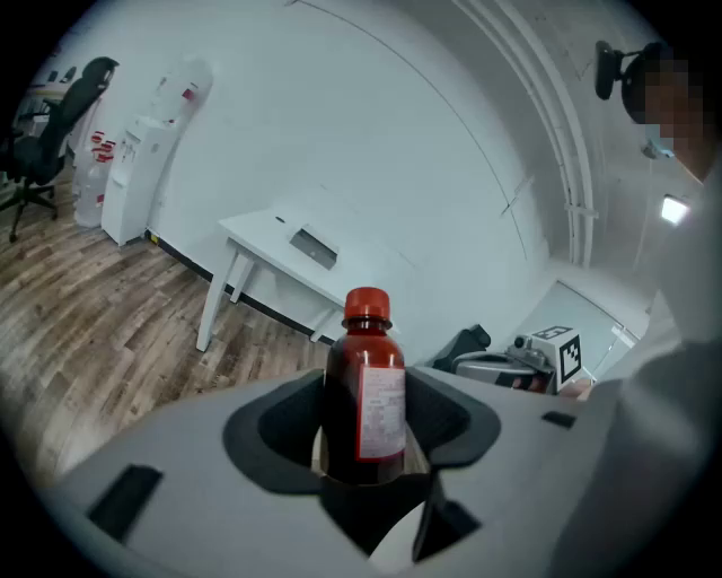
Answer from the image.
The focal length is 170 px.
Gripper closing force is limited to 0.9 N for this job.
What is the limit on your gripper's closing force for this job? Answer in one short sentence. The closing force is limited to 0.9 N.
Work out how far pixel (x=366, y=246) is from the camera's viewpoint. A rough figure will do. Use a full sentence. The distance between the lens and pixel (x=366, y=246) is 115 centimeters.
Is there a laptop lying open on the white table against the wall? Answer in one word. No
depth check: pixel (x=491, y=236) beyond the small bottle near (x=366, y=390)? Yes.
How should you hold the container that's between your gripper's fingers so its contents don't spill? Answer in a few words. Keep it upright, grip gently
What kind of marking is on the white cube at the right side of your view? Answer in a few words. Black-and-white square fiducial markers
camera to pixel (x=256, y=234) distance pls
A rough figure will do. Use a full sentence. The distance between the lens and pixel (x=256, y=234) is 55 centimeters.
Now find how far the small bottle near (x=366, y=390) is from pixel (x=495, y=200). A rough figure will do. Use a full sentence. As the crow flies, pixel (x=495, y=200) to the small bottle near (x=366, y=390) is 173 centimeters.
